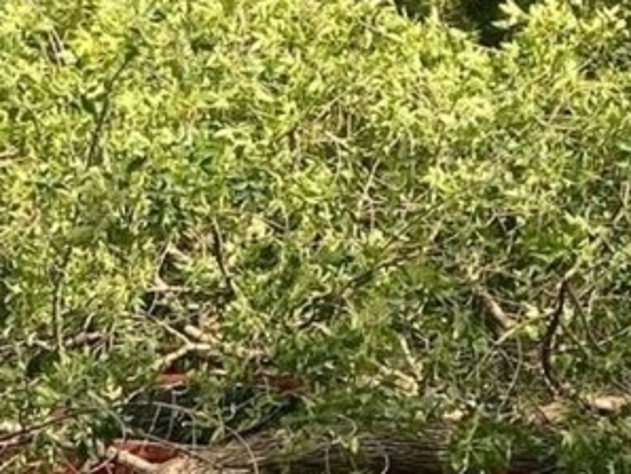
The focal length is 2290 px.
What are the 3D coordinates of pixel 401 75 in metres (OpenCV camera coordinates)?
(0.40, -0.75, 10.64)

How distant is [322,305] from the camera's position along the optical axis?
10.1m

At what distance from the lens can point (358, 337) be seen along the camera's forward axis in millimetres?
9854

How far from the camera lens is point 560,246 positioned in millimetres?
10284

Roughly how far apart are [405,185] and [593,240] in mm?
886

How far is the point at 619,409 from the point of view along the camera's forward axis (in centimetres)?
1089

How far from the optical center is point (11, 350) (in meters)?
9.59

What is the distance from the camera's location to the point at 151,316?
10.2 m

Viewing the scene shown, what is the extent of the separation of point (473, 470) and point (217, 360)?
1515 mm

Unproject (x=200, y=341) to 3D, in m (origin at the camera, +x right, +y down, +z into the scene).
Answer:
(-0.52, 0.47, 10.21)

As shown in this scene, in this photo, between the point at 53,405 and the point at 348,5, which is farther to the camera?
the point at 348,5

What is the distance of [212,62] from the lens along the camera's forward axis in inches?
401

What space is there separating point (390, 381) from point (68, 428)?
1.61 m

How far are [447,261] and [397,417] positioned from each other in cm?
74

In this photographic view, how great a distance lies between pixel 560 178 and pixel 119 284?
2.08 metres

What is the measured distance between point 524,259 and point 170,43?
1.88 m

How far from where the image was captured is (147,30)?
397 inches

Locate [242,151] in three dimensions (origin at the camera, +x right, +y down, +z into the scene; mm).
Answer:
(-313, -367, 9784)

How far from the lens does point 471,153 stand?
34.2ft
